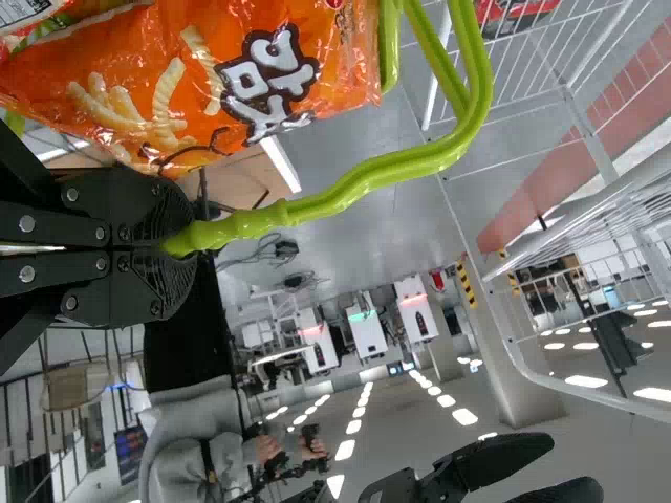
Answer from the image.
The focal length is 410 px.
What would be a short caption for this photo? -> Robot gripper holding a green handle
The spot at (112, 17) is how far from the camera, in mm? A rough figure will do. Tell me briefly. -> The spot at (112, 17) appears at a camera distance of 195 millimetres.
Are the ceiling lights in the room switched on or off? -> switched on
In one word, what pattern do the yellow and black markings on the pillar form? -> stripes
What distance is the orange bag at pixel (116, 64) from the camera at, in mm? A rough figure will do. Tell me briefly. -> The orange bag at pixel (116, 64) appears at a camera distance of 196 millimetres.
